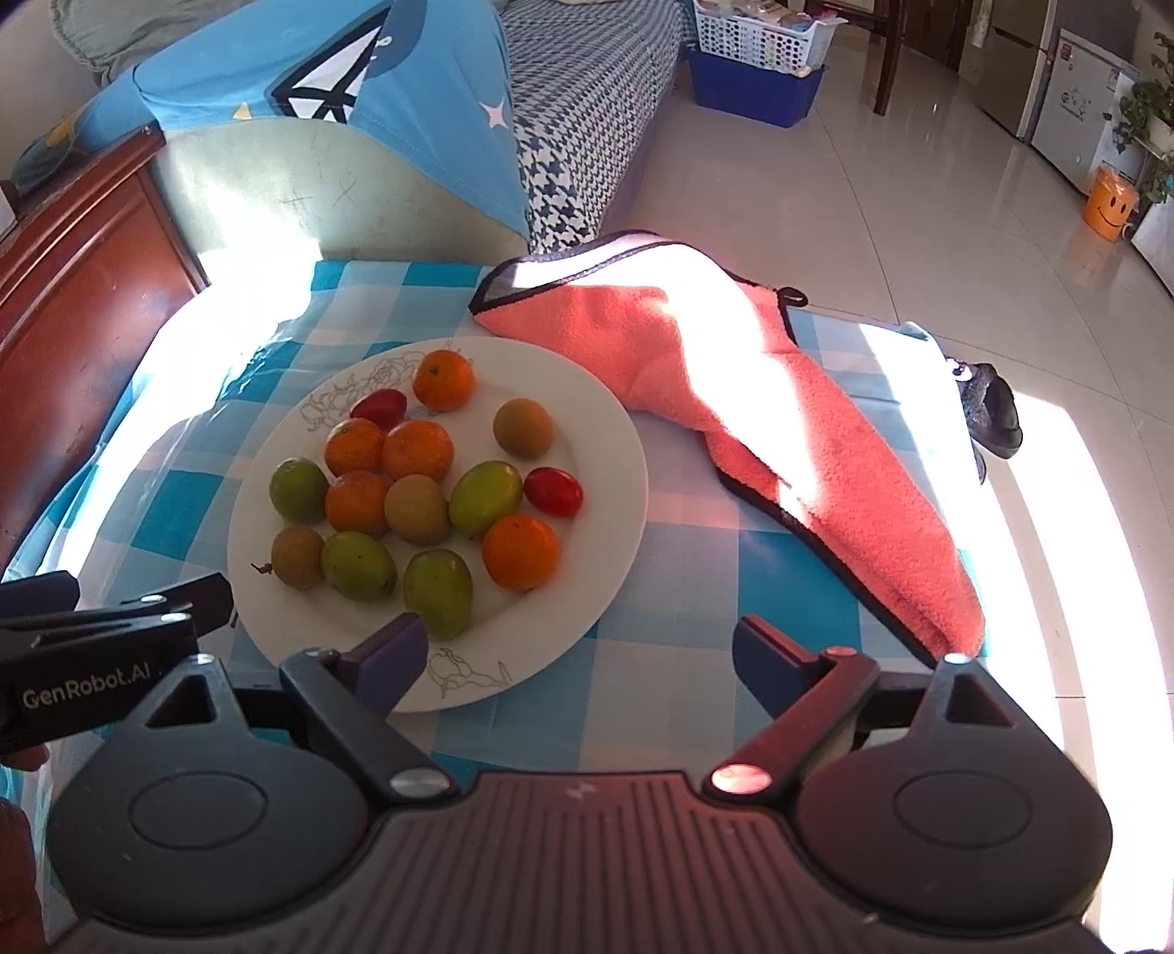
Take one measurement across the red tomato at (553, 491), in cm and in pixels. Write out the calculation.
Physical span ~ 2.6 cm
Edge pixels: (524, 481), (582, 501)
Span in the image = sqrt((582 - 524)**2 + (501 - 481)**2) = 61 px
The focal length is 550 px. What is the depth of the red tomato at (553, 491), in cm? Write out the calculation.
Distance from the camera = focal length * physical span / span in the image = 550 * 2.6 / 61 = 23.4 cm
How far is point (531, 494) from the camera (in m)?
0.230
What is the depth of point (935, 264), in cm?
90.5
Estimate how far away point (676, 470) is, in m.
0.255
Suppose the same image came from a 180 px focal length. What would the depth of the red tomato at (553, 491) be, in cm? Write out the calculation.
Distance from the camera = focal length * physical span / span in the image = 180 * 2.6 / 61 = 7.7 cm
